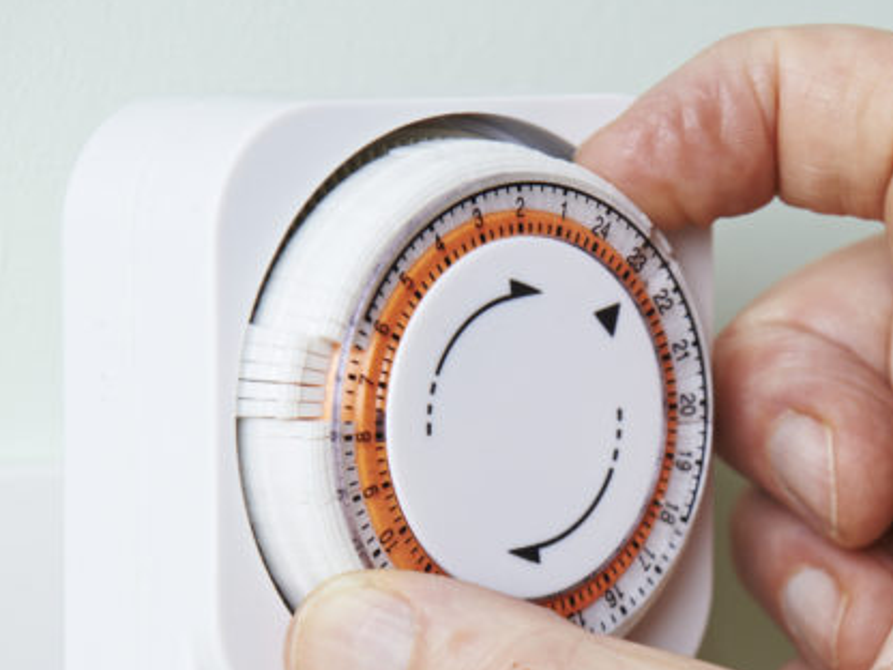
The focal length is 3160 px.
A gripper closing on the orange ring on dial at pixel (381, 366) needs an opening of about 42 mm.
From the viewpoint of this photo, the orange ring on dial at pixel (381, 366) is 329 mm away.
